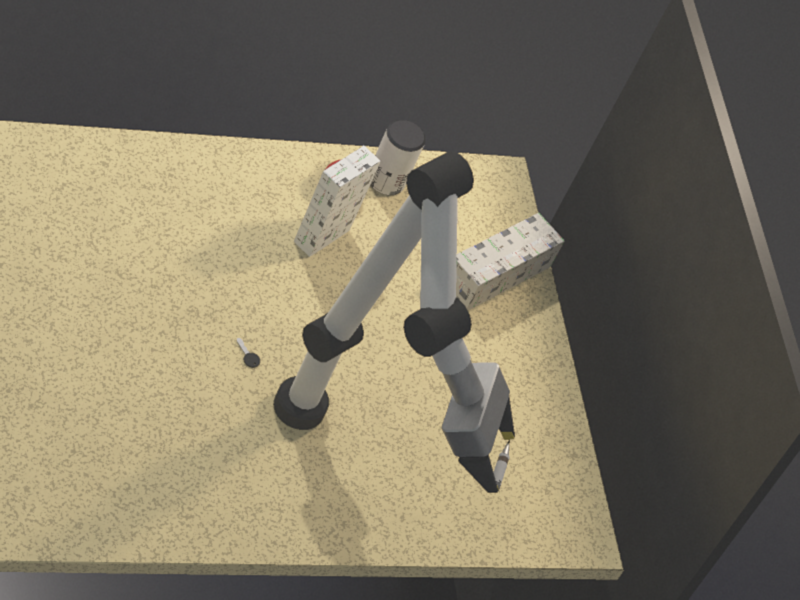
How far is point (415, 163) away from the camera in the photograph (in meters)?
4.122

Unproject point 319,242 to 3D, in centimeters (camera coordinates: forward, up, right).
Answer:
(401.8, 9.1, -12.8)

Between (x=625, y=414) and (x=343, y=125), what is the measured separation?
1.550 m

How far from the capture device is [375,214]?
4.130m

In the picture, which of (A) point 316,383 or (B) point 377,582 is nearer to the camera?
(A) point 316,383

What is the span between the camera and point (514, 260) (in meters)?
4.060

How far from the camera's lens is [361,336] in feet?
12.137

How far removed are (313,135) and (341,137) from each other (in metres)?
0.063

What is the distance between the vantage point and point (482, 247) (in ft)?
13.308

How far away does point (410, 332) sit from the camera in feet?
10.952

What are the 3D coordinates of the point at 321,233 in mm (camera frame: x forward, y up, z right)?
(3993, 105, -124)

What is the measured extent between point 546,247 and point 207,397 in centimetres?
64.3

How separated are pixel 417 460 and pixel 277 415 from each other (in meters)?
0.225

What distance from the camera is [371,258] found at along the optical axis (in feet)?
11.542

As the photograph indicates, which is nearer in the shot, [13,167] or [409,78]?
[13,167]

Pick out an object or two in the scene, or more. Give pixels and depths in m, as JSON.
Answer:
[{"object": "key", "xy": [249, 356], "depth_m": 3.876}, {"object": "can", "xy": [397, 156], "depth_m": 4.084}]

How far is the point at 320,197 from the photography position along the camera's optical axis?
12.940 ft
